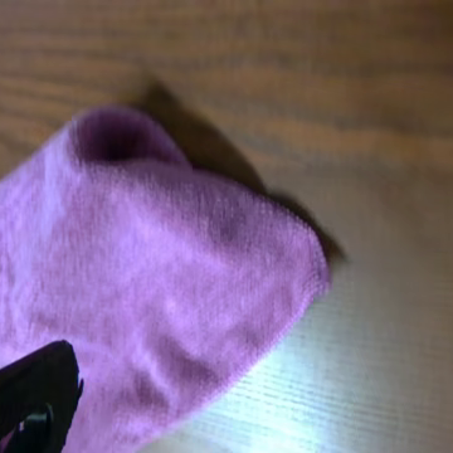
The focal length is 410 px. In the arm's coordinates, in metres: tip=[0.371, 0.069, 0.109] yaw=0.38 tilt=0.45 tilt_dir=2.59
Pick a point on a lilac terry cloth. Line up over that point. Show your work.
Lilac terry cloth: pixel (117, 253)
Going straight down, the gripper lands at: (335, 277)
Error right in the picture ≈ -0.106 m
Error up in the picture ≈ 0.011 m
Picture right, in the arm's axes = (cos(yaw), sin(yaw)) = (cos(0.38), sin(0.38)) = (0.929, 0.371)
Picture up, in the arm's axes = (-sin(yaw), cos(yaw)) = (-0.371, 0.929)
Move = error right × picture right + error up × picture up = -0.106 × (0.929, 0.371) + 0.011 × (-0.371, 0.929) = (-0.103, -0.029) m
New position = tip + move = (0.371, 0.069) + (-0.103, -0.029) = (0.268, 0.040) m
Distance to move = √((-0.103)² + (-0.029)²) = 0.107 m
Lined up before moving (within 0.02 m)? 0.107 ≥ 0.02, so no
